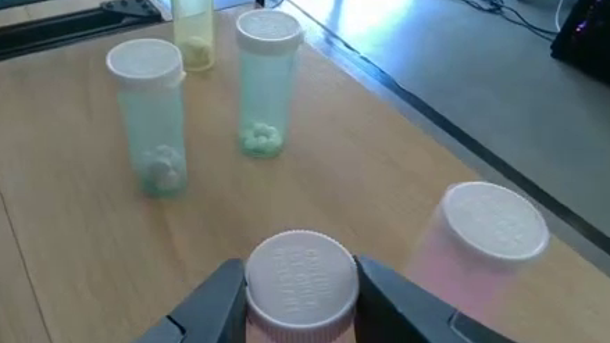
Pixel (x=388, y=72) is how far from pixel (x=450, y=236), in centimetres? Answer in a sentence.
The distance separating pixel (x=450, y=236) and pixel (x=388, y=72) is roughly 210.3 cm.
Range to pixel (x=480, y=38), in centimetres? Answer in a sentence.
The range from the camera to pixel (x=480, y=38) is 247.8 cm.
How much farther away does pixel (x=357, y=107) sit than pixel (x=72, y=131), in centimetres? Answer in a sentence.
The front-to-back separation from pixel (x=72, y=131) back to pixel (x=357, y=107) is 4.1 cm.
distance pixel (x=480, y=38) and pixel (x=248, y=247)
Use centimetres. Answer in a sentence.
Taking depth into account, pixel (x=480, y=38) and pixel (x=248, y=247) are 258.0 cm apart.
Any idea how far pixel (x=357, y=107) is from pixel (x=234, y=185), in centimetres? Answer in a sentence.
Between pixel (x=357, y=107) and pixel (x=234, y=185), the distance is 9.0 cm.
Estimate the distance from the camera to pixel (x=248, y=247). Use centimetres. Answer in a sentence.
By my estimate, pixel (x=248, y=247) is 17.7 cm from the camera.
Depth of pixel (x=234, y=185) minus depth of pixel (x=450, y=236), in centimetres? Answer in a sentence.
Depth-wise, pixel (x=234, y=185) exceeds pixel (x=450, y=236) by 7.8 cm.
